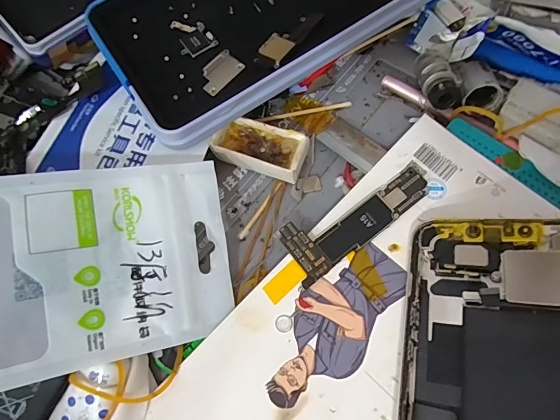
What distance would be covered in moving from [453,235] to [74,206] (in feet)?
0.541

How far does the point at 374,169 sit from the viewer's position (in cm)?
19.7

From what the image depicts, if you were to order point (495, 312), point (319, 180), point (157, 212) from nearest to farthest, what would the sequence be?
point (495, 312)
point (157, 212)
point (319, 180)

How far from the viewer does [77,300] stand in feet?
0.504

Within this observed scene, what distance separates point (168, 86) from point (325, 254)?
0.117 m

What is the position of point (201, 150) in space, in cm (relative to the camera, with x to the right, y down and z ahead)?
(-4.0, -3.1, 19.4)

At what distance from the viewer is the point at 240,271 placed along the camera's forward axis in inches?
7.40

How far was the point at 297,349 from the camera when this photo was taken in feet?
0.547

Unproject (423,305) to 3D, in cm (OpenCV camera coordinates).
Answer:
(6.3, 4.2, 16.8)

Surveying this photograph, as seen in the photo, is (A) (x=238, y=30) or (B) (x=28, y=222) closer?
(B) (x=28, y=222)

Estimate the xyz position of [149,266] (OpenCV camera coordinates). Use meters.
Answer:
(-0.058, 0.025, 0.167)

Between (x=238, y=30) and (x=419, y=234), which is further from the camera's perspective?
(x=238, y=30)

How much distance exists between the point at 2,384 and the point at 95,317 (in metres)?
0.036

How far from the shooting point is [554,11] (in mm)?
228

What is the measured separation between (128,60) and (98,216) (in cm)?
8.8

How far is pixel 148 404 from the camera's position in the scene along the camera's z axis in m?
0.160

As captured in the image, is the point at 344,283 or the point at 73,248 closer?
the point at 73,248

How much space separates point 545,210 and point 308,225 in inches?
4.55

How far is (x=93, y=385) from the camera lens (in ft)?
0.501

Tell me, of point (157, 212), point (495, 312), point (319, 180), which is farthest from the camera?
point (319, 180)

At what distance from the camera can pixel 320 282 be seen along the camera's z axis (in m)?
0.178

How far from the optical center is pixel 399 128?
0.214 m

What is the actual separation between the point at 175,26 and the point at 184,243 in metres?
0.122
